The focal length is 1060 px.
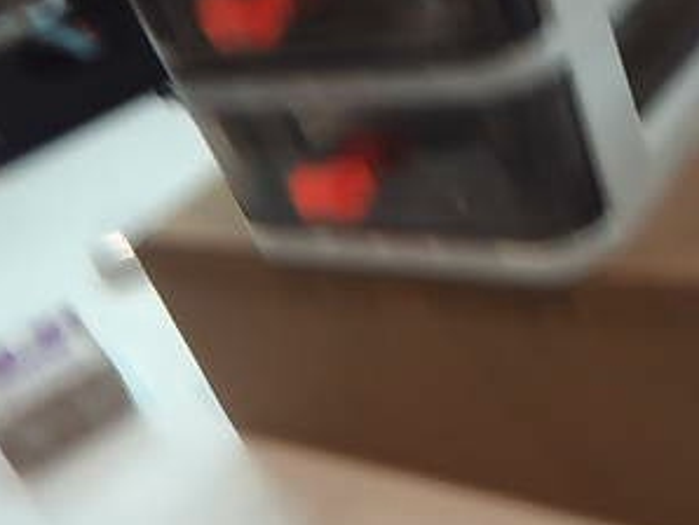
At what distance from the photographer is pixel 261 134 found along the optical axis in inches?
11.98

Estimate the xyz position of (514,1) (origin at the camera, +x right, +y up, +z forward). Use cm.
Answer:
(3.6, 5.7, 23.0)

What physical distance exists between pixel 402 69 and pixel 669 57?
0.09m

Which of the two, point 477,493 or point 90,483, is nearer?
point 477,493

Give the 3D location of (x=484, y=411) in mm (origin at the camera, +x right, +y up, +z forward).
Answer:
(40, -44, 315)

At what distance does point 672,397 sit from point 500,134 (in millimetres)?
80

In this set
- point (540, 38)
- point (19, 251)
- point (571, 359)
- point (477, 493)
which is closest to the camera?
point (540, 38)

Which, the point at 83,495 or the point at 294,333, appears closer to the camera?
the point at 294,333

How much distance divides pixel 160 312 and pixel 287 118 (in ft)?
0.89

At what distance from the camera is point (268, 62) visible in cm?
28.5

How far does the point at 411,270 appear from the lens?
29.7 cm

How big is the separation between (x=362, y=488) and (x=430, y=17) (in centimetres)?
18.2

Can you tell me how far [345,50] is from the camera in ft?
0.87

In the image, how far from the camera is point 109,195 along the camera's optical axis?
2.384 ft

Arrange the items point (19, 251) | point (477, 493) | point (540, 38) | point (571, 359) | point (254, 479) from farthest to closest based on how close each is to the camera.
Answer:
point (19, 251)
point (254, 479)
point (477, 493)
point (571, 359)
point (540, 38)

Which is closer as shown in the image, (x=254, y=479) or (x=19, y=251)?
(x=254, y=479)

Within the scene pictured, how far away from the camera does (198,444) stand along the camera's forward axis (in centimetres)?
43.4

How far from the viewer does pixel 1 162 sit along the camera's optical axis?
858mm

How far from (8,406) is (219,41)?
0.22 m

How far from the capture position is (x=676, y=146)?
0.909 feet

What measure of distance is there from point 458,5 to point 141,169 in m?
0.54

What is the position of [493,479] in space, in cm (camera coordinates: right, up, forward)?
(4.5, -6.8, 33.3)

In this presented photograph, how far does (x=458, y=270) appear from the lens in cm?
28.3
